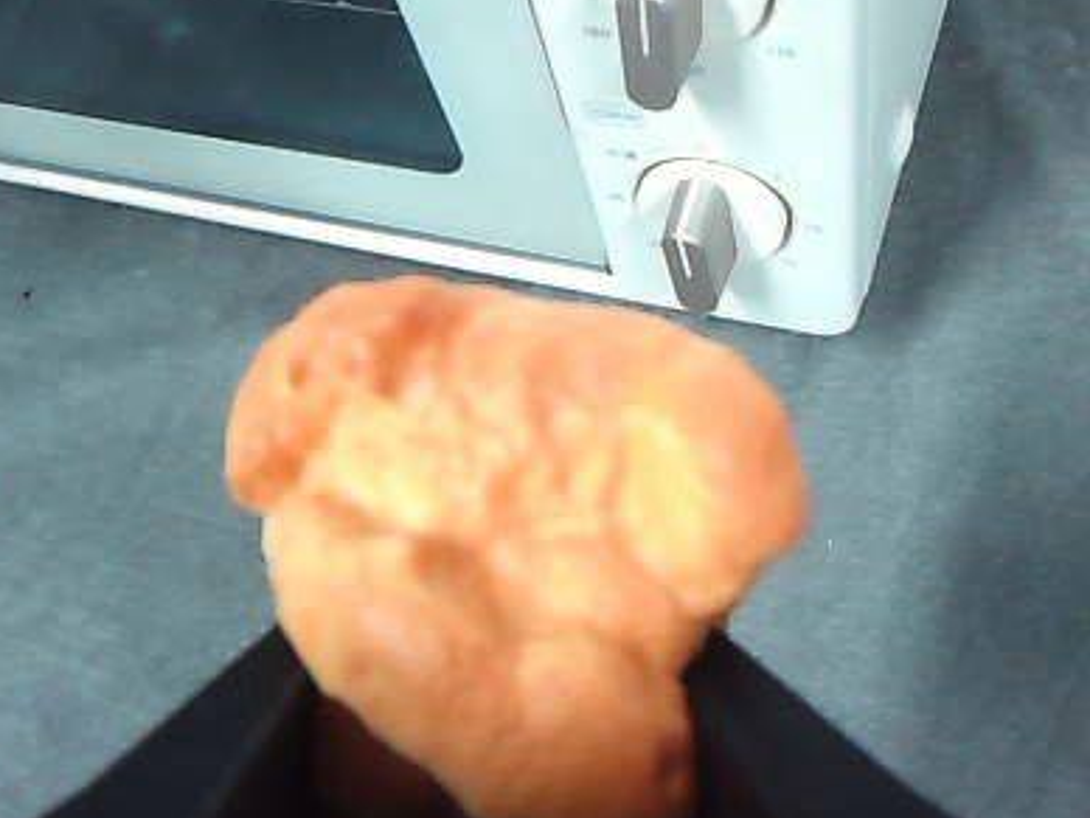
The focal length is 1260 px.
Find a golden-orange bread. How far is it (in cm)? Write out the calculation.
Position in the image: (515, 493)
Edge pixels: (229, 436), (706, 629)
Apparent size = √((706 - 229)² + (629 - 436)²) = 515 px
Physical size ≈ 4.2 cm
Depth = focal length · physical size / apparent size = 1260 · 4.2 / 515 = 10.3 cm
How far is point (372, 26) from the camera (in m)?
0.289
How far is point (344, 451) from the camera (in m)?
0.103
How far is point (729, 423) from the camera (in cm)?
10.0
